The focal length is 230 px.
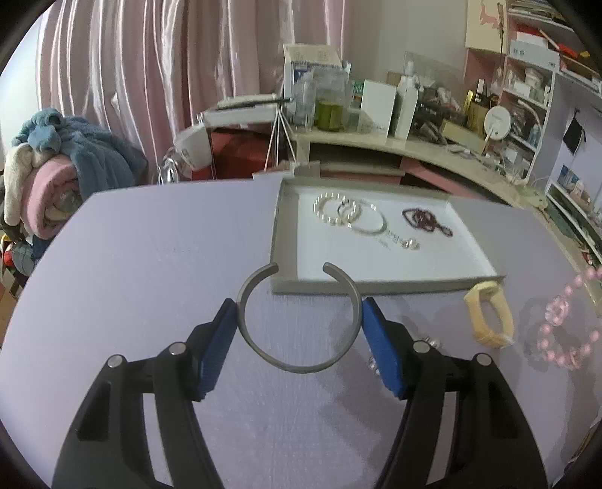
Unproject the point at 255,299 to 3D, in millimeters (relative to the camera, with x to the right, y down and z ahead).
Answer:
(-43, 51, 215)

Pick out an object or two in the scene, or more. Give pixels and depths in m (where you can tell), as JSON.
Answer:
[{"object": "yellow band", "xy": [489, 318]}, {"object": "open silver cuff", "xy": [298, 319], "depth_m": 0.201}, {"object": "lilac desk", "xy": [150, 255], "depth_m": 0.246}, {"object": "grey tray", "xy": [279, 229]}]

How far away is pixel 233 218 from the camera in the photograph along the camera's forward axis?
1.000 ft

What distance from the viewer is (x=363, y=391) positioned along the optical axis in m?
0.153

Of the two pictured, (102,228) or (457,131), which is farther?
(457,131)

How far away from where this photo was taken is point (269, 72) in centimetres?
74.7

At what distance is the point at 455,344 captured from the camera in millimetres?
178

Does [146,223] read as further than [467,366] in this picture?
Yes

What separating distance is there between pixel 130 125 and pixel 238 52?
58.7cm

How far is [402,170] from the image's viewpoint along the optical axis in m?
0.714

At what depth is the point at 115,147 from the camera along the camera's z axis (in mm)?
711

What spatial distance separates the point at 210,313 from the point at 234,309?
0.105 m

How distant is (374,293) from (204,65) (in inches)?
39.92

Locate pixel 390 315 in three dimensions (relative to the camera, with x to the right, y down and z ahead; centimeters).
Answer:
(8.8, 6.7, 20.6)

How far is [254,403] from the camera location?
0.144 metres

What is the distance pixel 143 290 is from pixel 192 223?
119 millimetres

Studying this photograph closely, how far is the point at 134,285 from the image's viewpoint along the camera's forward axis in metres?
0.212

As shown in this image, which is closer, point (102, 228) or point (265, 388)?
point (265, 388)
